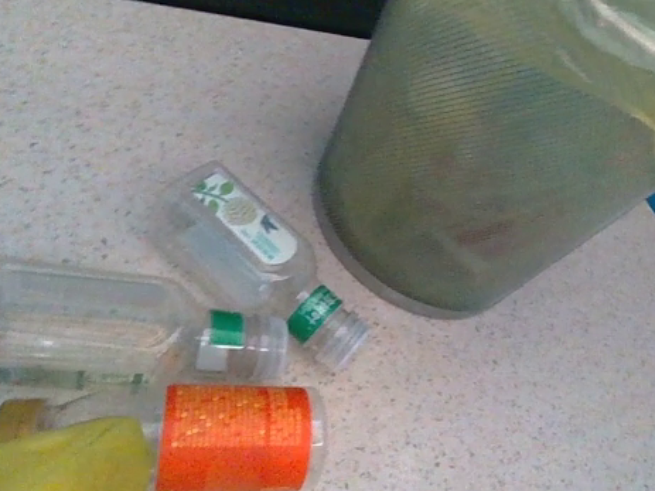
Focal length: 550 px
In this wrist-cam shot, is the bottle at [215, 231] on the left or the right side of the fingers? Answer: left
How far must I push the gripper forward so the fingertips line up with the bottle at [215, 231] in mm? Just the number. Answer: 244
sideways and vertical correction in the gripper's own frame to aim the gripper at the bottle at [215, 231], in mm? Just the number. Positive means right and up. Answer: -128, -77
